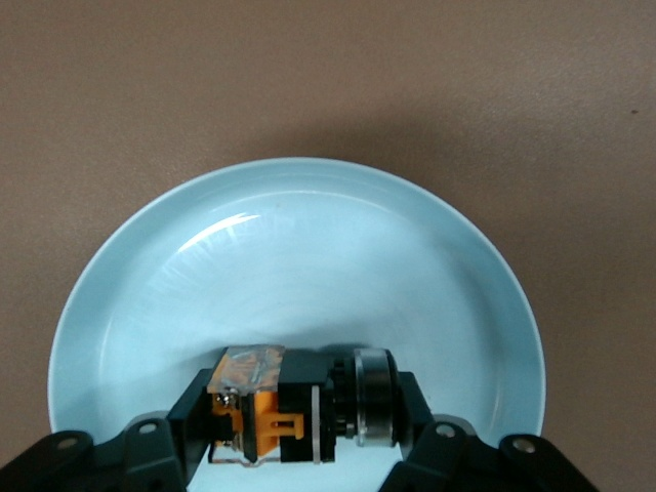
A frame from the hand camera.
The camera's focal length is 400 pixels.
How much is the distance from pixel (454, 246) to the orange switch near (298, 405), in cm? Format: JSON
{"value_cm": 8.0}

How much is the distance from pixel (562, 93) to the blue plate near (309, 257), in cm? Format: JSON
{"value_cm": 11.8}

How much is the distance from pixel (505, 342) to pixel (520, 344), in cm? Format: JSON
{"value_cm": 0.5}

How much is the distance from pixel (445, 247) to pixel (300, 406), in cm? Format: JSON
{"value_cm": 7.8}

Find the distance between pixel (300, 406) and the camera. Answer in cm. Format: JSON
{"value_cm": 13.2}

